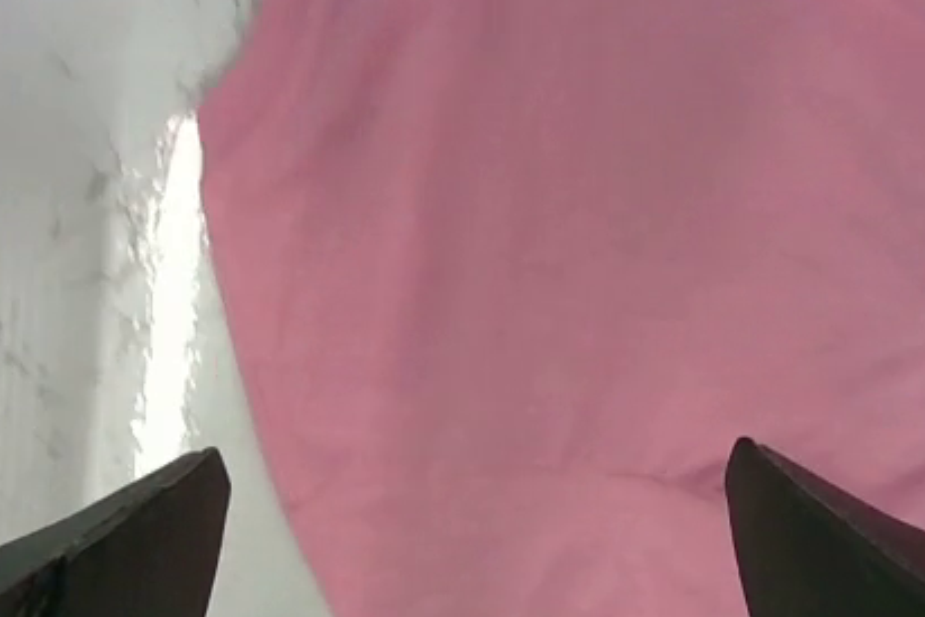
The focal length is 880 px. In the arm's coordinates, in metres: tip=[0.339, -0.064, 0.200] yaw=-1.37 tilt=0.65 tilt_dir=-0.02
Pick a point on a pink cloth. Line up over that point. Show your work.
Pink cloth: at (636, 142)
Going straight down, the gripper lands at: (393, 288)
Error right in the picture ≈ 0.091 m
Error up in the picture ≈ 0.053 m
Picture right, in the arm's axes = (cos(yaw), sin(yaw)) = (cos(-1.37), sin(-1.37)) = (0.199, -0.980)
Picture up, in the arm's axes = (-sin(yaw), cos(yaw)) = (0.980, 0.199)
Move = error right × picture right + error up × picture up = 0.091 × (0.199, -0.980) + 0.053 × (0.980, 0.199) = (0.070, -0.079) m
Goal = tip + move = (0.339, -0.064) + (0.070, -0.079) = (0.409, -0.143) m
Length of the move = √(0.070² + (-0.079)²) = 0.106 m
Lined up before the move (within 0.02 m)? 0.106 ≥ 0.02, so no
